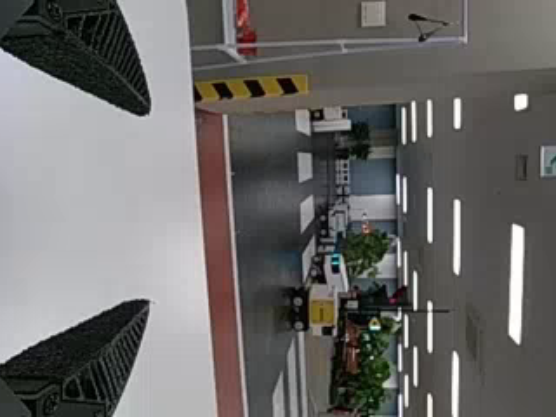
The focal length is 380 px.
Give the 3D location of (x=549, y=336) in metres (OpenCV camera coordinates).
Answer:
(2.416, 1.136, 3.186)

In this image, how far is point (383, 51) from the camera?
76.12 inches

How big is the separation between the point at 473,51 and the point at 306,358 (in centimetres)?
620.8

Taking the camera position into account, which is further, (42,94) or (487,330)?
(487,330)

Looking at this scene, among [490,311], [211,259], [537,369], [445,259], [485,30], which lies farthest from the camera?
[445,259]

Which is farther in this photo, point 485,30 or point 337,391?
point 337,391

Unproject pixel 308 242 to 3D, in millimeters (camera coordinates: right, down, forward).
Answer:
(647, 708, 7886)

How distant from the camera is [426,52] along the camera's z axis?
1891mm

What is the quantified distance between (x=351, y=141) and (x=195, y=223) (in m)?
12.160

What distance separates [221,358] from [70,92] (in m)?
2.851

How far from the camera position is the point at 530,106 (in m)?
3.411

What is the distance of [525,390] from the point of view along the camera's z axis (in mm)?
3716

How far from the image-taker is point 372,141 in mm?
12107

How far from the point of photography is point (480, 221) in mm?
5018

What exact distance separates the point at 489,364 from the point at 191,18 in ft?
17.202

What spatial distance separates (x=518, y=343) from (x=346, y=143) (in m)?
9.278

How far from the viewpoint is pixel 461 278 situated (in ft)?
19.959

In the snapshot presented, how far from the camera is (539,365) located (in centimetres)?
339.5

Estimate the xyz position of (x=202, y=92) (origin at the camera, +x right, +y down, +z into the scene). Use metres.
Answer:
(-0.436, -0.673, 2.210)

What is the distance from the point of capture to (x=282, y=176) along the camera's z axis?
5479 mm

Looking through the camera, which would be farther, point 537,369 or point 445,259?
point 445,259

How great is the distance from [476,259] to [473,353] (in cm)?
145.1

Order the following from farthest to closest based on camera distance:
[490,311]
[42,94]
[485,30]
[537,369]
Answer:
[490,311]
[537,369]
[485,30]
[42,94]
